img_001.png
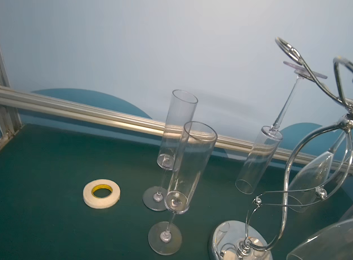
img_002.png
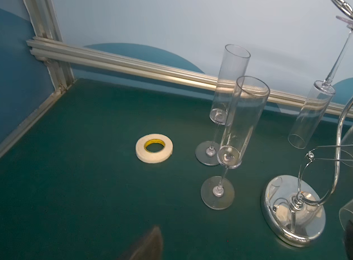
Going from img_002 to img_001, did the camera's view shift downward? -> No.
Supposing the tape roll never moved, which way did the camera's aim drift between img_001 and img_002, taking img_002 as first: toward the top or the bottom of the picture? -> The top.
